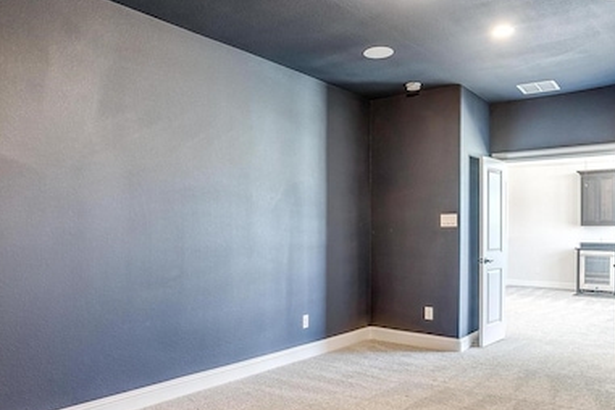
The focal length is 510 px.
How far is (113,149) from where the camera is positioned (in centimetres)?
328

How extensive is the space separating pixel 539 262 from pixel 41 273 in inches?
392

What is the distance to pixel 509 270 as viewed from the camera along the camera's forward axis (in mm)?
10866

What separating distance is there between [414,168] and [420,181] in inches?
6.4

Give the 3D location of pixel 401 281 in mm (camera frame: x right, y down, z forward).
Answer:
(1019, 847, 5586)

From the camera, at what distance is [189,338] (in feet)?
12.1

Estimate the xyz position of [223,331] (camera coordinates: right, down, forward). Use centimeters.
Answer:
(-67, 101, 397)

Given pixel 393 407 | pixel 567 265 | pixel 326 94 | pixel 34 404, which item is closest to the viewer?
pixel 34 404

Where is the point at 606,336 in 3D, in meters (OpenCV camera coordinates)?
(3.43, 1.53, 5.96)

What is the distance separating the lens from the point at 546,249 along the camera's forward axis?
34.5ft

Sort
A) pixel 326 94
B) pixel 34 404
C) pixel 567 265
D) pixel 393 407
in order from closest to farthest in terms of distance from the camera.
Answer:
pixel 34 404 → pixel 393 407 → pixel 326 94 → pixel 567 265

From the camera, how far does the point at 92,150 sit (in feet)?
10.4

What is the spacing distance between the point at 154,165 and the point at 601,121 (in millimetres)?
4462

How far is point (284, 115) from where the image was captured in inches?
185

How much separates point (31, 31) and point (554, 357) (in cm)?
510

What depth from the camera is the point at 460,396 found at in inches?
147

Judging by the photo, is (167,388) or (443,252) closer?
(167,388)

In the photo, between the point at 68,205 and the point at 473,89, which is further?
the point at 473,89

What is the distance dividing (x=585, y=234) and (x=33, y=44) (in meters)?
10.2

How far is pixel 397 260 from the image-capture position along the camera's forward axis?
5.63 meters

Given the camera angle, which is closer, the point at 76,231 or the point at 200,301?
the point at 76,231

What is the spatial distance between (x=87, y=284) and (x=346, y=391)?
6.66ft

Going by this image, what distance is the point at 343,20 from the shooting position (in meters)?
3.65
